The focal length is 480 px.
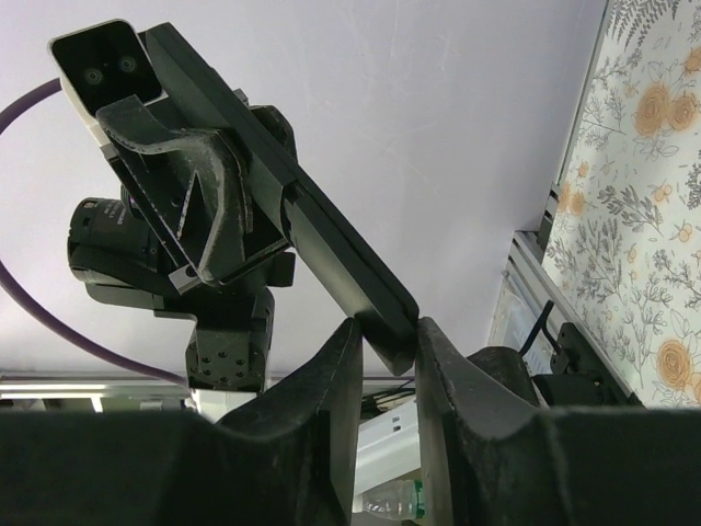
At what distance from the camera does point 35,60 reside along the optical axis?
0.58 meters

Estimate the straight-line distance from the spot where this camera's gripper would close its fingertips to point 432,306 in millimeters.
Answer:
638

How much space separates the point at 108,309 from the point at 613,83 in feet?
2.46

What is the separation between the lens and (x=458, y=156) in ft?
2.11

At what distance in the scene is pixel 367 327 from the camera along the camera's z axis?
0.482 ft

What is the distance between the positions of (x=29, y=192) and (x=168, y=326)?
0.27m

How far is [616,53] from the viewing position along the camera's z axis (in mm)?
452

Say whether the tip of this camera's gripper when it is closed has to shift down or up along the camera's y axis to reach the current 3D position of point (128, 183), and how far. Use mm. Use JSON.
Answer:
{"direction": "up", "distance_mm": 60}

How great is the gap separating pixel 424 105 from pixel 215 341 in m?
0.42

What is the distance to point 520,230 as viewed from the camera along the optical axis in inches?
27.69

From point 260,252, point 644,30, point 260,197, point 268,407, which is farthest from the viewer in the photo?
point 644,30

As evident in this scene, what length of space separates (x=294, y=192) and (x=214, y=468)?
119mm

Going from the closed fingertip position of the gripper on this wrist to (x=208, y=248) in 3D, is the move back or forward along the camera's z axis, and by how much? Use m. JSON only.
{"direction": "forward", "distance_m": 0.049}

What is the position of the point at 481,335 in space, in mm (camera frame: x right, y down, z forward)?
(229, 127, 808)

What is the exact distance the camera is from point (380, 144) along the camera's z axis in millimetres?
633

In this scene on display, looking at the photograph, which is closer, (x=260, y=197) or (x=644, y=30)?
(x=260, y=197)

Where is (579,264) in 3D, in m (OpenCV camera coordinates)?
(0.257, 0.002, 0.508)

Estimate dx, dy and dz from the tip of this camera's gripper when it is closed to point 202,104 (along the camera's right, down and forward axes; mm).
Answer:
(-65, -77, 26)

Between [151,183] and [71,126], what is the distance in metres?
0.48

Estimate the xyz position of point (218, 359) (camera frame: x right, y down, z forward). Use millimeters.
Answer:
(-93, 69, 345)

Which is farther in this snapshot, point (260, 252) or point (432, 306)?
point (432, 306)

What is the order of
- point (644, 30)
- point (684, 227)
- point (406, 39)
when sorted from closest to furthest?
point (684, 227), point (644, 30), point (406, 39)

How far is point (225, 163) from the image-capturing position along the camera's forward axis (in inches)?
6.19

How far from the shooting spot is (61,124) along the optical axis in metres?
0.62

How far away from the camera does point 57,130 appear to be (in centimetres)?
62.1

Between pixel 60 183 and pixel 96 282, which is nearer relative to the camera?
pixel 96 282

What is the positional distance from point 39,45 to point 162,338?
0.44 meters
